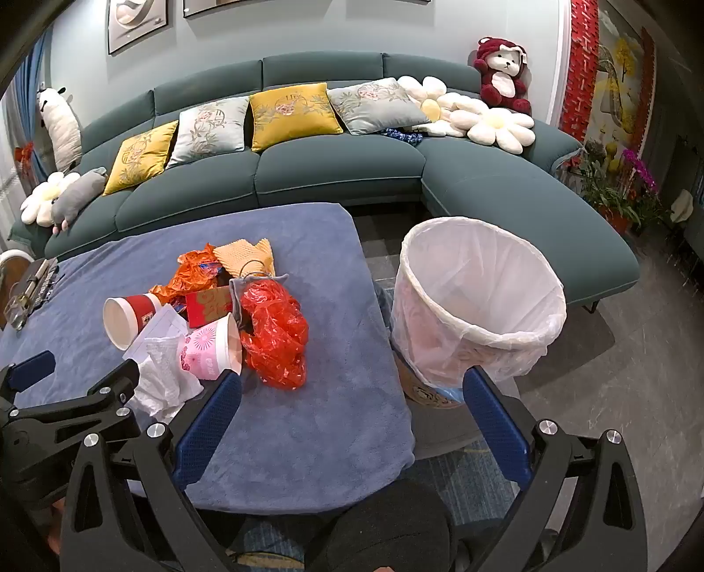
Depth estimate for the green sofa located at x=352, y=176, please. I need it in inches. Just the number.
39.3

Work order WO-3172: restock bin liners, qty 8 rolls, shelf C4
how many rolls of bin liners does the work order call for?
The work order calls for 8 rolls.

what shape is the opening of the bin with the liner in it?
The bin's opening is round.

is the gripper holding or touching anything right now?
No, none of the gripper jaws in view appear to be holding anything.

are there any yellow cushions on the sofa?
Yes, there are yellow cushions on the sofa.

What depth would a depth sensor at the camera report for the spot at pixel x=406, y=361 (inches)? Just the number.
14.8

